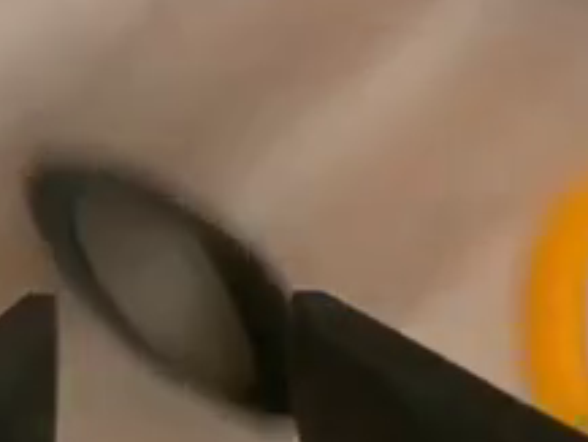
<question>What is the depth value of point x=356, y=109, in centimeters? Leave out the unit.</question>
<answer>16</answer>
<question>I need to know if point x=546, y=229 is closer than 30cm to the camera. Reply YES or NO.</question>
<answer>YES</answer>
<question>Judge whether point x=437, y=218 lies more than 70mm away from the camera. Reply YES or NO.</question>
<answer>YES</answer>
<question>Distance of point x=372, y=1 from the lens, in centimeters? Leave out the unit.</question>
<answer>15</answer>
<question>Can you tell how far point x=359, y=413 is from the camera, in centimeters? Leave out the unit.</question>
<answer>9</answer>
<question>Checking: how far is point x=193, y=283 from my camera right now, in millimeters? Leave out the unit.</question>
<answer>136</answer>
